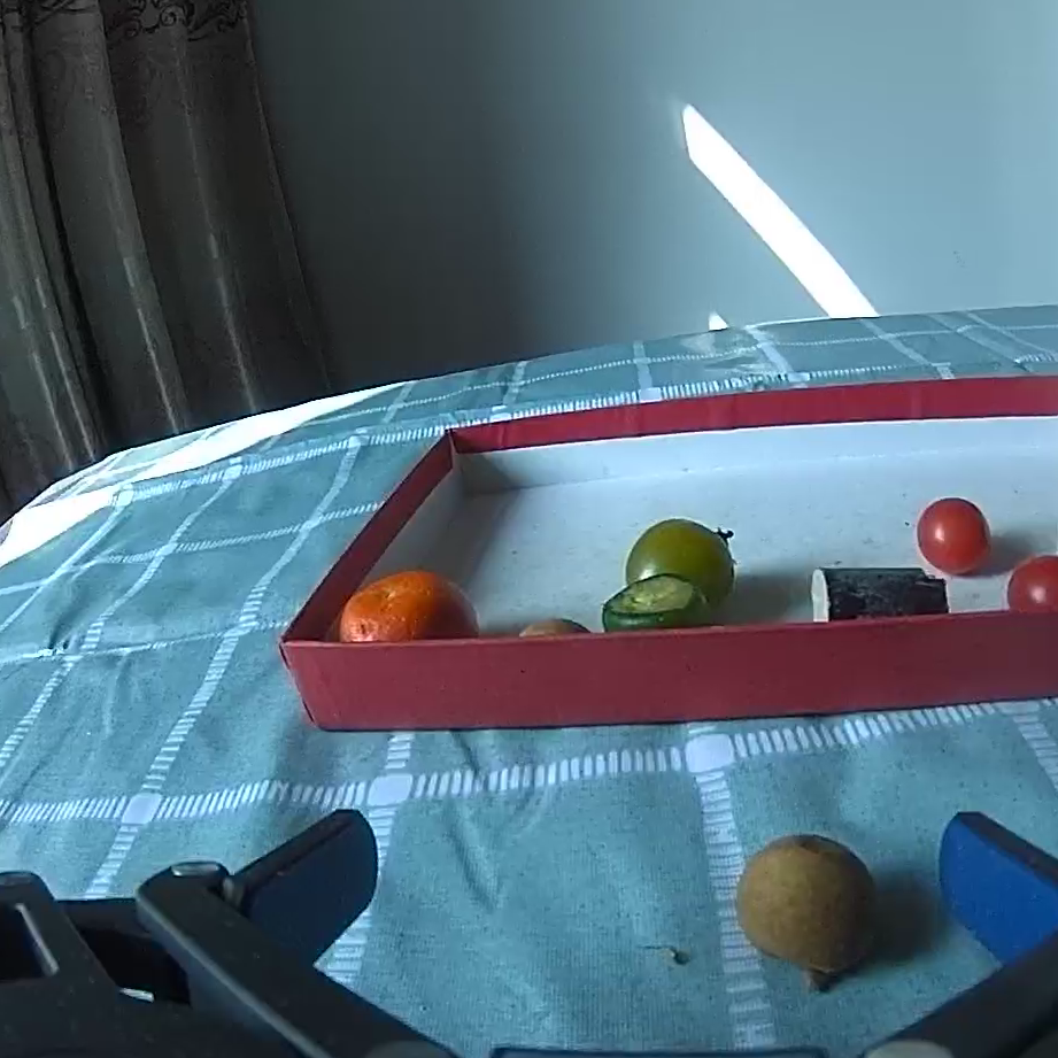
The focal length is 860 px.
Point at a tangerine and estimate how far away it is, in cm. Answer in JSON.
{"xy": [407, 605], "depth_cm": 25.0}
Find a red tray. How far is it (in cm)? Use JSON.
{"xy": [477, 507], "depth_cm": 38.7}
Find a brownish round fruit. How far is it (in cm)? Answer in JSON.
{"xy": [802, 896], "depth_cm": 15.7}
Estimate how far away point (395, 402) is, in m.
0.594
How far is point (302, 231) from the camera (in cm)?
115.6
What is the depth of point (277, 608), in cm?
32.9
